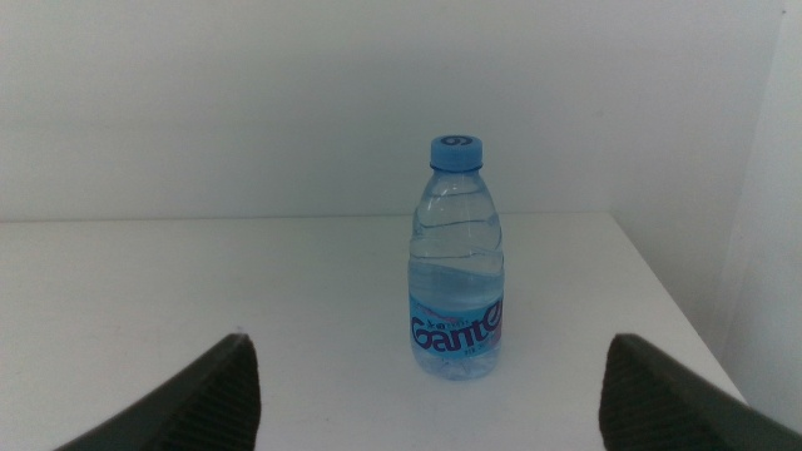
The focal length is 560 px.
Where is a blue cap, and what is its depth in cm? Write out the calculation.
Pixel: (455, 148)
Edge pixels: (431, 154), (481, 154)
Apparent size = 481 − 431 = 50 px
True size ≈ 3.0 cm
Depth = focal length × true size / apparent size = 560 × 3.0 / 50 = 33.6 cm
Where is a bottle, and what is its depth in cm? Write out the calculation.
Pixel: (455, 269)
Edge pixels: (456, 135), (456, 378)
Apparent size = 378 − 135 = 243 px
True size ≈ 16.3 cm
Depth = focal length × true size / apparent size = 560 × 16.3 / 243 = 37.6 cm
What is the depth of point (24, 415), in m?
0.37
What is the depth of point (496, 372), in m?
0.40
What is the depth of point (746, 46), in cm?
56.5
